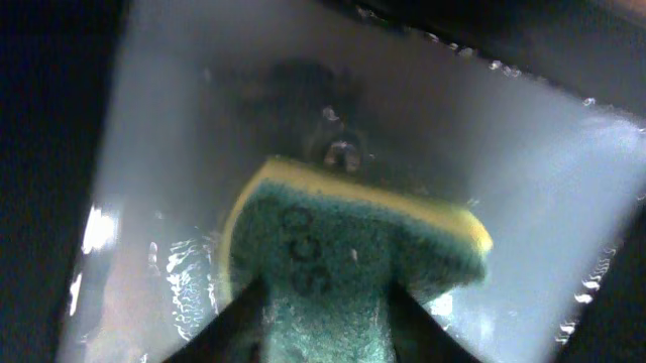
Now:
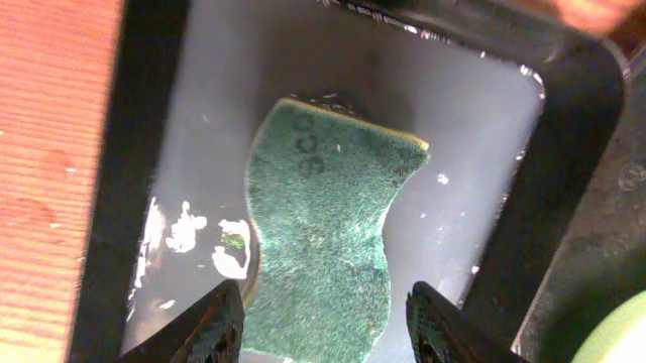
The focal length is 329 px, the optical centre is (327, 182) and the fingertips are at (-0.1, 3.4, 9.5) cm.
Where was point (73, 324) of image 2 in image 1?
out of view
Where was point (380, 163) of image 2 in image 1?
[414, 272]
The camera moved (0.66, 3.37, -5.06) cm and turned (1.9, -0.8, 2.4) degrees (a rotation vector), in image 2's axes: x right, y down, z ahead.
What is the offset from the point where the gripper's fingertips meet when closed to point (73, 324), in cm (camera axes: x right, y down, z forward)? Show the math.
Same point in image 1: out of view, so can't triangulate
Depth: about 14.0 cm
Right of the camera: about -11.0 cm
Down from the camera: about 6.1 cm
From the fingertips = (right, down, depth) - fingertips = (-11.0, 6.1, 14.0) - (-0.1, 3.4, 9.5) = (-10.9, 2.7, 4.5) cm
Between the fingers? no
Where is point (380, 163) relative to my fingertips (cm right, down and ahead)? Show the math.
Same point in image 1: (414, 272)
Lens distortion: small
With the camera's turn undone = (414, 272) rotated by (-1.9, 0.8, -2.4) degrees = (424, 280)
Parallax in y = 280 - 163 = 117 px
Pixels from centre = 280 - 182 = 98 px
Depth = (focal length * move down - pixels from centre * move ahead) / parallax = (329 * 3.37 - 98 * (-5.06)) / 117 = (1108.73 - (-495.88)) / 117 = 1604.61 / 117 = 13.7 cm
Right of the camera = (x - centre x) * depth / focal length = (380 - 327) * 13.7 / 329 = 2.2 cm
Down from the camera = (y - centre y) * depth / focal length = (163 - 182) * 13.7 / 329 = -0.8 cm
From the fingertips = (right, down, depth) - fingertips = (2.2, -0.8, 13.7) - (-0.1, 3.4, 9.5) = (2.3, -4.2, 4.2) cm
Between the fingers? no
